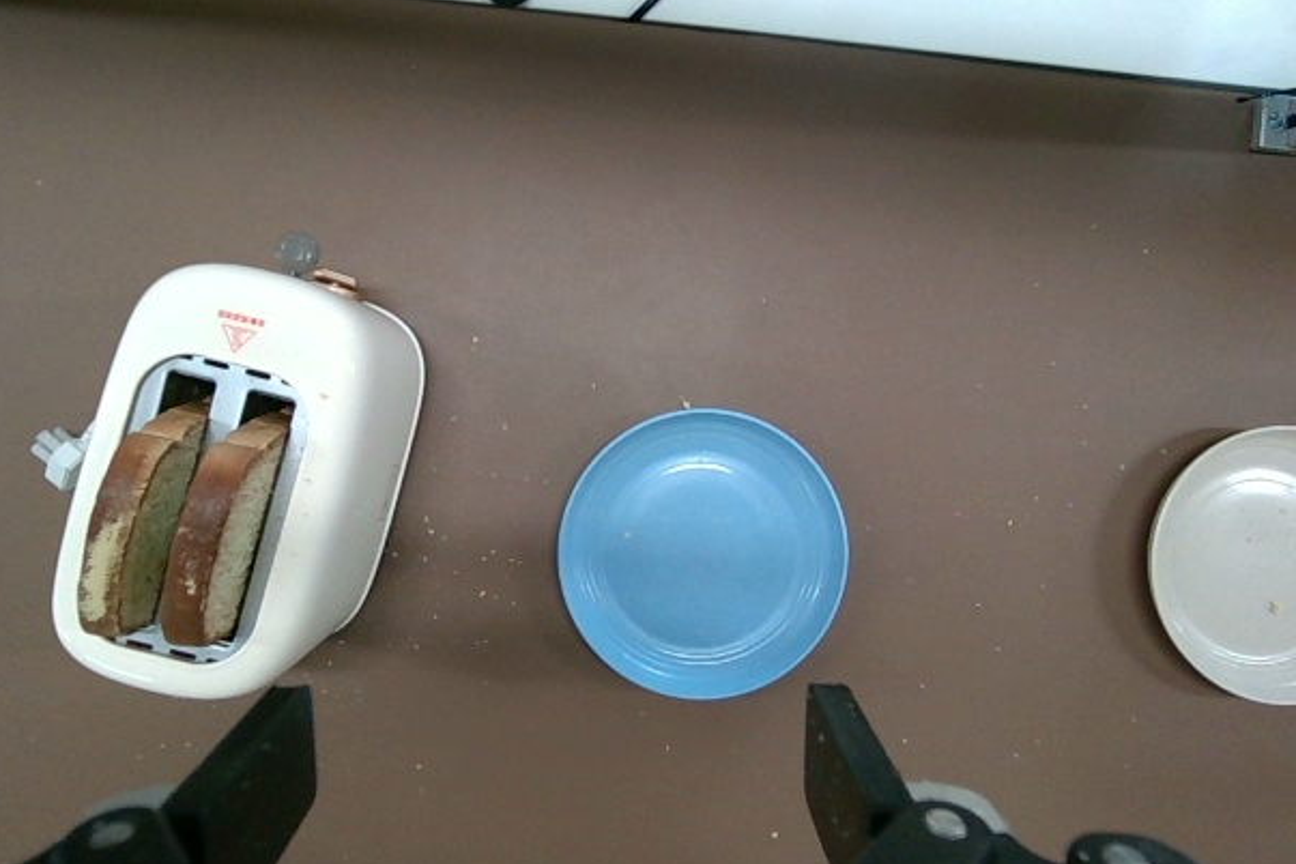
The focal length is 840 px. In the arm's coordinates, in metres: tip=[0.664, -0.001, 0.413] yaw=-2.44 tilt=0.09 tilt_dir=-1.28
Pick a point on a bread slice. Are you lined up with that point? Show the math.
Bread slice: pixel (233, 484)
Where the gripper would land: (581, 476)
Gap right in the image ≈ -0.154 m
Gap up in the image ≈ 0.020 m
Image right, in the arm's axes = (cos(yaw), sin(yaw)) = (cos(-2.44), sin(-2.44)) = (-0.764, -0.645)
Image up, in the arm's axes = (-sin(yaw), cos(yaw)) = (0.645, -0.764)
Move = gap right × image right + gap up × image up = -0.154 × (-0.764, -0.645) + 0.020 × (0.645, -0.764) = (0.131, 0.084) m
Target = tip + move = (0.664, -0.001) + (0.131, 0.084) = (0.795, 0.083) m
Distance to move = √(0.131² + 0.084²) = 0.156 m
Lined up (within 0.02 m)? 0.156 ≥ 0.02, so no
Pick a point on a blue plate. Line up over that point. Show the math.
Blue plate: pixel (701, 527)
Where the gripper would land: (581, 476)
Gap right in the image ≈ 0.083 m
Gap up in the image ≈ -0.040 m
Image right, in the arm's axes = (cos(yaw), sin(yaw)) = (cos(-2.44), sin(-2.44)) = (-0.764, -0.645)
Image up, in the arm's axes = (-sin(yaw), cos(yaw)) = (0.645, -0.764)
Move = gap right × image right + gap up × image up = 0.083 × (-0.764, -0.645) + (-0.040) × (0.645, -0.764) = (-0.089, -0.023) m
Target = tip + move = (0.664, -0.001) + (-0.089, -0.023) = (0.575, -0.024) m
Distance to move = √((-0.089)² + (-0.023)²) = 0.092 m
Lined up before the move (within 0.02 m)? 0.092 ≥ 0.02, so no
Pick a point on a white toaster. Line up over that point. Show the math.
White toaster: pixel (248, 340)
Where the gripper would land: (581, 476)
Gap right in the image ≈ -0.164 m
Gap up in the image ≈ 0.088 m
Image right, in the arm's axes = (cos(yaw), sin(yaw)) = (cos(-2.44), sin(-2.44)) = (-0.764, -0.645)
Image up, in the arm's axes = (-sin(yaw), cos(yaw)) = (0.645, -0.764)
Move = gap right × image right + gap up × image up = -0.164 × (-0.764, -0.645) + 0.088 × (0.645, -0.764) = (0.182, 0.039) m
Target = tip + move = (0.664, -0.001) + (0.182, 0.039) = (0.846, 0.038) m
Distance to move = √(0.182² + 0.039²) = 0.186 m
Lined up before the move (within 0.02 m)? 0.186 ≥ 0.02, so no
